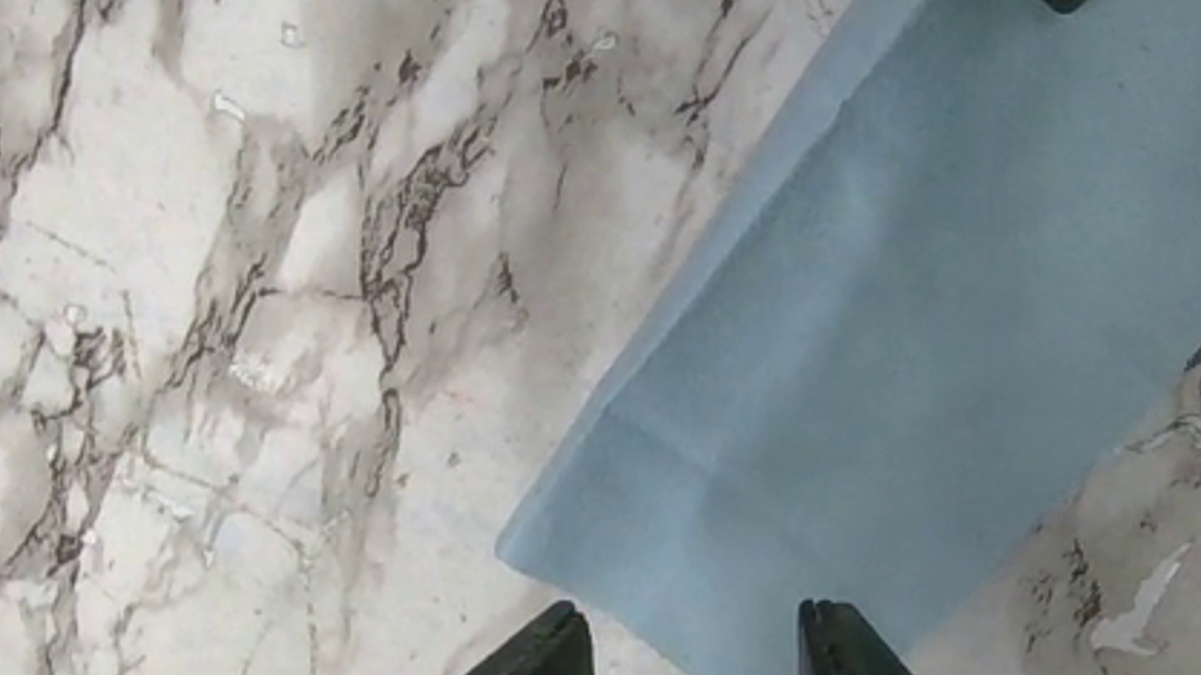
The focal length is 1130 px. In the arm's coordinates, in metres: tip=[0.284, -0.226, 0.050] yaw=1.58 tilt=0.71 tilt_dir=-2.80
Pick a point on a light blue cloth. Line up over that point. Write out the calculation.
Light blue cloth: pixel (969, 271)
Going straight down, the gripper lands at: (762, 553)
Gap right in the image ≈ 0.031 m
Gap up in the image ≈ 0.045 m
Image right, in the arm's axes = (cos(yaw), sin(yaw)) = (cos(1.58), sin(1.58)) = (-0.009, 1.000)
Image up, in the arm's axes = (-sin(yaw), cos(yaw)) = (-1.000, -0.009)
Move = gap right × image right + gap up × image up = 0.031 × (-0.009, 1.000) + 0.045 × (-1.000, -0.009) = (-0.045, 0.031) m
Target = tip + move = (0.284, -0.226) + (-0.045, 0.031) = (0.239, -0.195) m
Distance to move = √((-0.045)² + 0.031²) = 0.055 m
Lined up before moving (within 0.02 m)? 0.055 ≥ 0.02, so no
